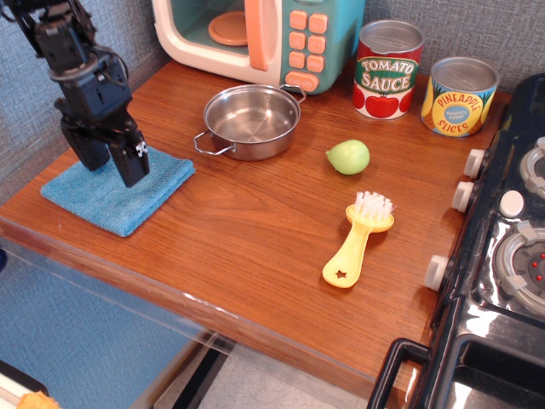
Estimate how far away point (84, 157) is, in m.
0.491
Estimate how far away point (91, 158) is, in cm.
49.8
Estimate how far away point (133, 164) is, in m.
0.466
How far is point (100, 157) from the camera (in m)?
0.506
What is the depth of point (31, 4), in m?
0.370
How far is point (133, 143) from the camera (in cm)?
43.9
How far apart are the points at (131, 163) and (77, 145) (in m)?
0.060
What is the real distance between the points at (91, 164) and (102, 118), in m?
0.075
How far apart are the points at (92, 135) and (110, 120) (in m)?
0.041
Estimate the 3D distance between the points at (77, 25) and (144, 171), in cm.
13.6
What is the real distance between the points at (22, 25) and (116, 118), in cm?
9.7
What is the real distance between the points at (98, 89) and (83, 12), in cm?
6.1
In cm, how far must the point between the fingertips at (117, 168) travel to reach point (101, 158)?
2.7
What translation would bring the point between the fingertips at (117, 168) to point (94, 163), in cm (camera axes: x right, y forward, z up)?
-2.5, 0.9, 0.6
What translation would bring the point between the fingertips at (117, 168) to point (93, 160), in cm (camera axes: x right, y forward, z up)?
-2.5, 0.7, 0.8
